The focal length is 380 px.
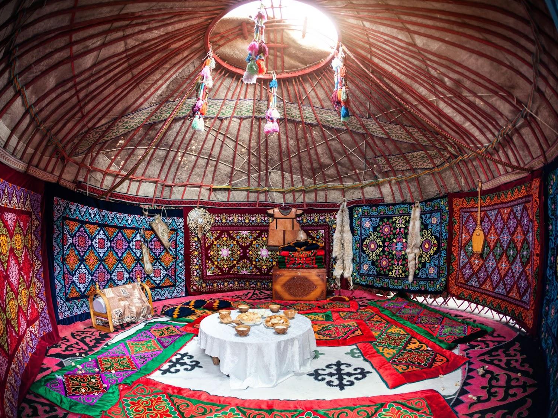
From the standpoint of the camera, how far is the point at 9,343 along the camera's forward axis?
2938mm

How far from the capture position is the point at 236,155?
6.36 m

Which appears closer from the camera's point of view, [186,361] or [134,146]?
[186,361]

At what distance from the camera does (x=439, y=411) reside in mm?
2614

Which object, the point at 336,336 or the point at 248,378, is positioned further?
the point at 336,336

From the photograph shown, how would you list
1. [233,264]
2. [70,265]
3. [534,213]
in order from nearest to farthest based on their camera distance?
[534,213]
[70,265]
[233,264]

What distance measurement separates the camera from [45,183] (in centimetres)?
429

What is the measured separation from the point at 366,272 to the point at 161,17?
4.80 meters

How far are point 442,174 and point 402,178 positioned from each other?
0.59 meters

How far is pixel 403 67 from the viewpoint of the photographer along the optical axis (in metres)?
3.80

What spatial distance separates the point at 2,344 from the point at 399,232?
16.9 feet

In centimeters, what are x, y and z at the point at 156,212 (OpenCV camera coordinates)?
(-199, 6, 620)

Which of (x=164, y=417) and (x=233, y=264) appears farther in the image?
(x=233, y=264)

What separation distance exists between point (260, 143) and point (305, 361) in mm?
3453

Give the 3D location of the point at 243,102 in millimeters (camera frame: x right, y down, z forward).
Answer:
(-489, -1462, 5215)

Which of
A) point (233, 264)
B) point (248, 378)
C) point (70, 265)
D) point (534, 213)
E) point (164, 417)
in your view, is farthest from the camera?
point (233, 264)

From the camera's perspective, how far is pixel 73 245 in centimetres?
482

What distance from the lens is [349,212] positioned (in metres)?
6.57

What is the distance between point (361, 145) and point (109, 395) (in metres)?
4.64

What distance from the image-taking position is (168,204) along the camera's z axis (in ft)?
20.6

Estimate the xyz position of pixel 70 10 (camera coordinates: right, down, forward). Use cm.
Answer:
(-152, -144, 276)

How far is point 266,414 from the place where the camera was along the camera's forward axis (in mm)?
2627

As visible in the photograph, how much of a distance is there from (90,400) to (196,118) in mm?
2523
